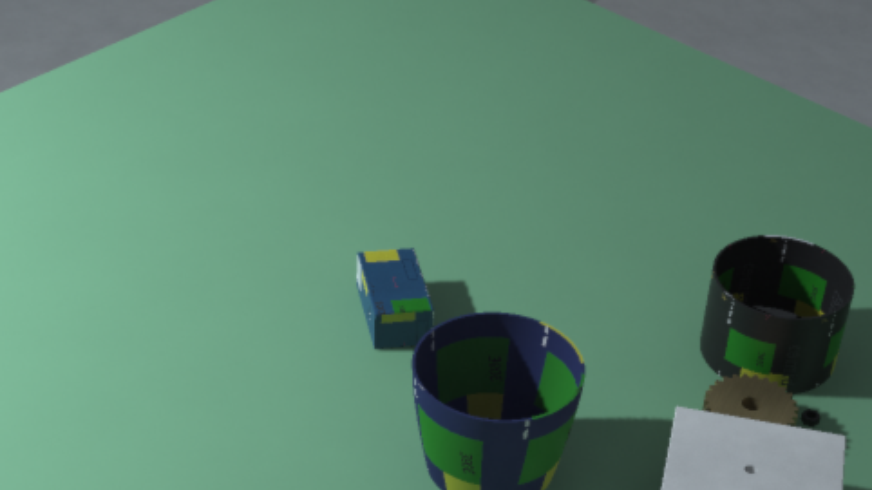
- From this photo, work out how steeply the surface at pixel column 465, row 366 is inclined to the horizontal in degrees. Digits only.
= 81
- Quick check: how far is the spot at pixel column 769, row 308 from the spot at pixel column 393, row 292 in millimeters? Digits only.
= 240
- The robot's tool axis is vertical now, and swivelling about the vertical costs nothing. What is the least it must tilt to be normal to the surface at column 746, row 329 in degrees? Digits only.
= 90
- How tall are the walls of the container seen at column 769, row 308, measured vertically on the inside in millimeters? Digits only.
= 54
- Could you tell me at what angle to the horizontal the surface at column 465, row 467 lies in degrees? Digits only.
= 80
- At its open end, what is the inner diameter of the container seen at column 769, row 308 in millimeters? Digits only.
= 81
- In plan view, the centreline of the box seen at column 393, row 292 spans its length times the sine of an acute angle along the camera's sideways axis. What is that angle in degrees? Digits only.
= 13
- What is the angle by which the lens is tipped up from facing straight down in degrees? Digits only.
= 55
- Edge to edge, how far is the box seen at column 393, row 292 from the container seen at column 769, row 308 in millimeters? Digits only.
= 164
